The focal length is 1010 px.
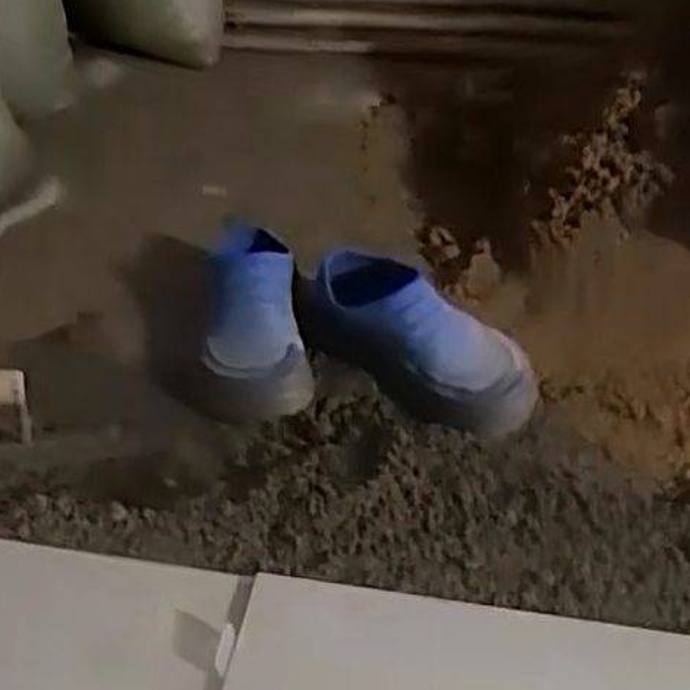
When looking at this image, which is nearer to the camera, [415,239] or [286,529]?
[286,529]

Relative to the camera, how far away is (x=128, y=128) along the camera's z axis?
146.1cm

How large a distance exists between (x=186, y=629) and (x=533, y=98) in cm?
88.9

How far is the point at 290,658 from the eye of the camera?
0.722 meters

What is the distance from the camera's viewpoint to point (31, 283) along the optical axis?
118.3 centimetres

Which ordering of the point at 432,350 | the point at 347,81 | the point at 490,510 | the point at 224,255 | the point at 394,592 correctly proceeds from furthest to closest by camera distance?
the point at 347,81, the point at 224,255, the point at 432,350, the point at 490,510, the point at 394,592

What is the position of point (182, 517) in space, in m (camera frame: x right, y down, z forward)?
(-0.130, 0.138, 0.794)

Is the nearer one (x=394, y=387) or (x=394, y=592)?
(x=394, y=592)

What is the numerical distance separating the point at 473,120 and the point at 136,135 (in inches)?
18.34

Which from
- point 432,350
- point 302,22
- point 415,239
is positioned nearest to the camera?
point 432,350

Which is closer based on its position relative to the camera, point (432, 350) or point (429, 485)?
point (429, 485)

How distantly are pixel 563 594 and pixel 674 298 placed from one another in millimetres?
410

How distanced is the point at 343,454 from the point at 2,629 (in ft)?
1.042

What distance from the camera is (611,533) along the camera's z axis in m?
0.788

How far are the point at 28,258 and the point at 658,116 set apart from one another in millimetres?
745

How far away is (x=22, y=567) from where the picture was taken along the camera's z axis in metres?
0.749

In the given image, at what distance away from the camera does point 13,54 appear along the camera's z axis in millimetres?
1501

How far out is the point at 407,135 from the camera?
1.387 meters

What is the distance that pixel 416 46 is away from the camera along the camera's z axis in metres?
1.544

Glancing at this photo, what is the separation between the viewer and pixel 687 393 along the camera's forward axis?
0.957 meters

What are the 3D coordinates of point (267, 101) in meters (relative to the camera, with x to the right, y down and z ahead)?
(-0.112, -0.344, 1.482)

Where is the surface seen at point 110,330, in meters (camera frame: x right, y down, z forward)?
(-0.255, -0.016, 1.095)

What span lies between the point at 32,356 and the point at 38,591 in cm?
38.8
